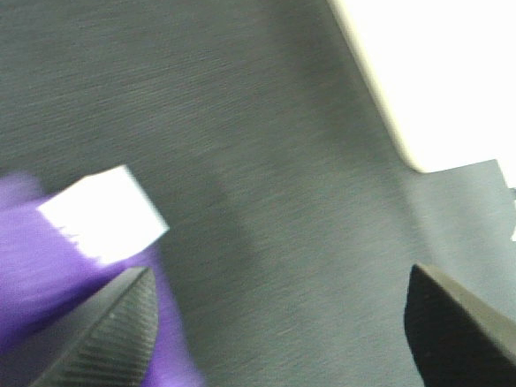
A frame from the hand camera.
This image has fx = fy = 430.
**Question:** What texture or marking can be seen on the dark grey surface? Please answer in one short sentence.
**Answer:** The dark grey surface has faint, grain-like streaks.

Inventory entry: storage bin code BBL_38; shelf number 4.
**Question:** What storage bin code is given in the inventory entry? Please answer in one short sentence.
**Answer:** The storage bin code is BBL_38.

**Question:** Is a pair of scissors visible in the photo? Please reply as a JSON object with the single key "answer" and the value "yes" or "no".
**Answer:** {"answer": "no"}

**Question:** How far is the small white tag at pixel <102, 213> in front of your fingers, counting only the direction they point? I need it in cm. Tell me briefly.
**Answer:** Looks like 2.5 cm.

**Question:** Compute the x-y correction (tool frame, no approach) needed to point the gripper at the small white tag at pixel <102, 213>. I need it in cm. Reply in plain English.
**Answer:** 5.6 cm to the left and 1.4 cm up to line up with the small white tag at pixel <102, 213>.

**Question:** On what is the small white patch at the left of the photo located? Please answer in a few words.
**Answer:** On the purple object.

